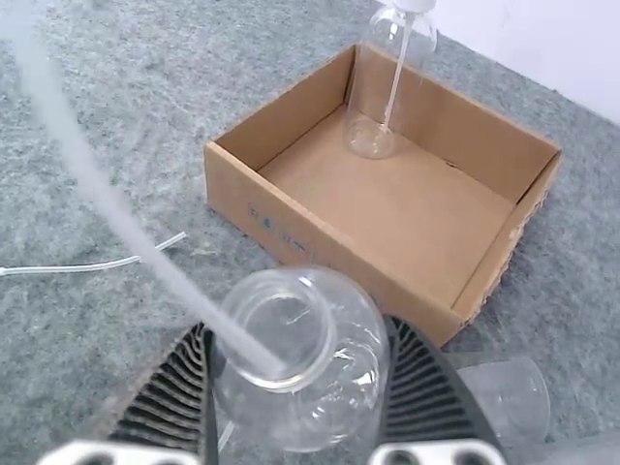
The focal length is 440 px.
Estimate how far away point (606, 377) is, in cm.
23.2
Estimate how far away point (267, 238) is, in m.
0.243
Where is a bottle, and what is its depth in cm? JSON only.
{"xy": [311, 315], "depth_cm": 11.8}
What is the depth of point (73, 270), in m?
0.238
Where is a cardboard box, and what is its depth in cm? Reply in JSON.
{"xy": [422, 223], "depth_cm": 27.4}
